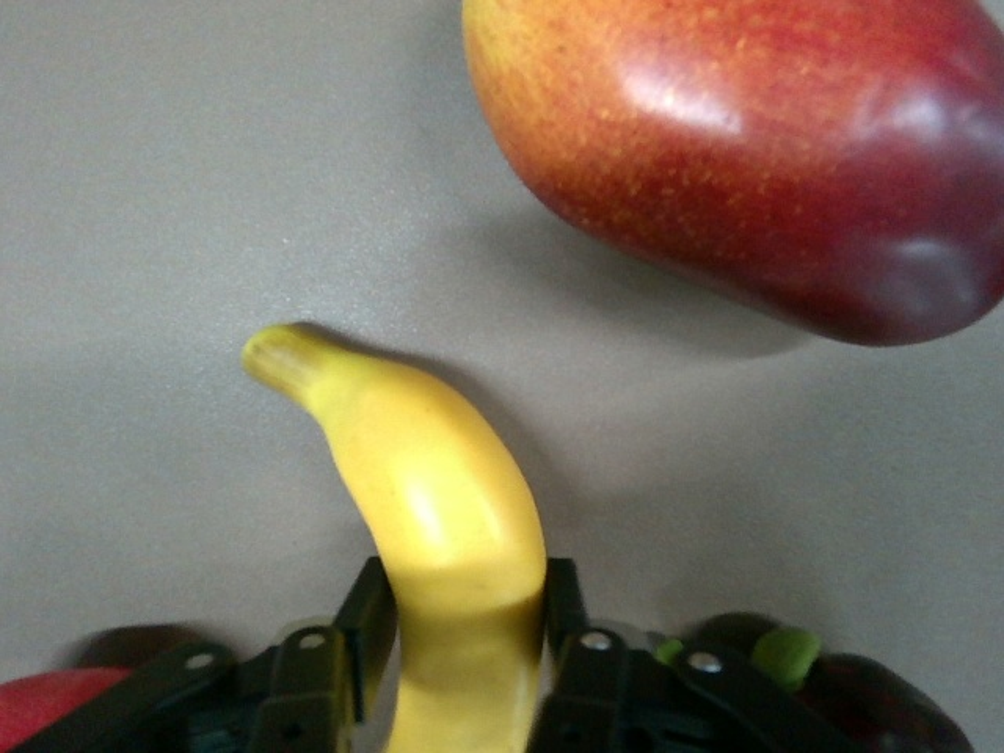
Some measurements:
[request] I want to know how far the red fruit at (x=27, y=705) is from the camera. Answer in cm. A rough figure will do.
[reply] 15 centimetres
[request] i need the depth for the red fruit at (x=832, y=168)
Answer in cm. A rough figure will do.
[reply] 10 centimetres
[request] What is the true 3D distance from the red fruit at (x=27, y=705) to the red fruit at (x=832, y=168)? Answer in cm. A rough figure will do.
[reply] 21 centimetres
